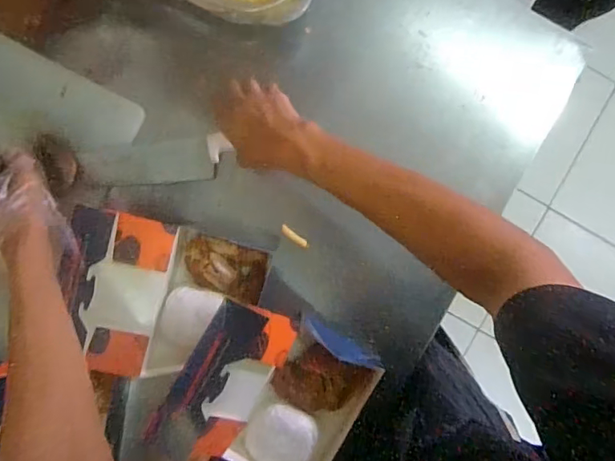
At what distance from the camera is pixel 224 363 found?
1.730 feet

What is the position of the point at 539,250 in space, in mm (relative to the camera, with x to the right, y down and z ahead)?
(174, 15, 387)

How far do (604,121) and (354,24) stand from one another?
1.103 metres

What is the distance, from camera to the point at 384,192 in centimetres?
43.9

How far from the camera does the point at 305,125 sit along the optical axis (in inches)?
19.41

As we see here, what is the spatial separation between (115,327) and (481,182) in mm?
447

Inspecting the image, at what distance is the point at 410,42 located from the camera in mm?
638

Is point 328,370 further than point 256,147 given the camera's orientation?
Yes

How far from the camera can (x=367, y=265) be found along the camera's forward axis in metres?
0.653

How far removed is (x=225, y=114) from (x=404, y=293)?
0.300 meters

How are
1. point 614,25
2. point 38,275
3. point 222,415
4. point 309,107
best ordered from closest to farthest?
point 38,275 < point 222,415 < point 309,107 < point 614,25

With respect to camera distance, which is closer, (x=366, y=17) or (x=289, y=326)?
(x=289, y=326)

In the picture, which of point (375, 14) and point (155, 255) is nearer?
point (155, 255)

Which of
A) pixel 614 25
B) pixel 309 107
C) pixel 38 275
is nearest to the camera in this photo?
pixel 38 275

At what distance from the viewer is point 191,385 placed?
52.1cm

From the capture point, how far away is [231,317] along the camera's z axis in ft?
1.690

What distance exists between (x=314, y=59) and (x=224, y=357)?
378 millimetres

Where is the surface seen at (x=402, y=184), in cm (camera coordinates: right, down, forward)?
(7.9, -3.8, 43.0)

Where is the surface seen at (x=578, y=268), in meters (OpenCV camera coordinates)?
(0.746, 0.106, 1.418)

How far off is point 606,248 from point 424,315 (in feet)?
3.304

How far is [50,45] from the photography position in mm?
699

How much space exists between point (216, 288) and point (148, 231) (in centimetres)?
9.8

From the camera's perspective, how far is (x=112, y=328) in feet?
1.845
